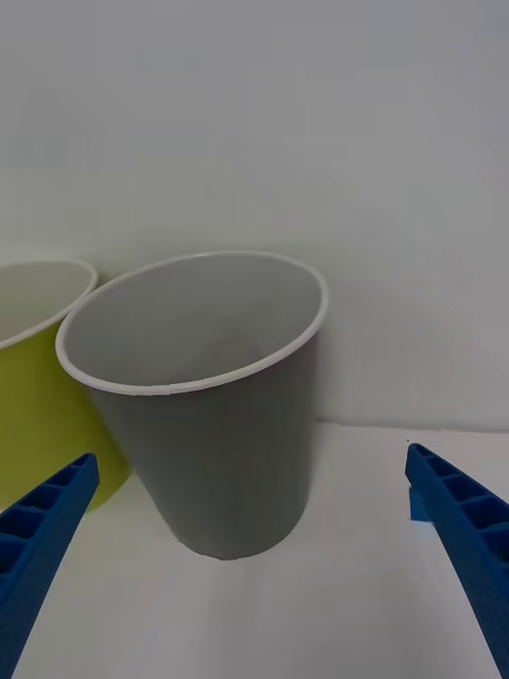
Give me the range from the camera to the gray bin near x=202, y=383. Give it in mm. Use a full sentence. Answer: The camera is separated from the gray bin near x=202, y=383 by 238 mm.
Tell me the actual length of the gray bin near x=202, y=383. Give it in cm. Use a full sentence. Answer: The span of the gray bin near x=202, y=383 along its longest direction is 25.7 cm.
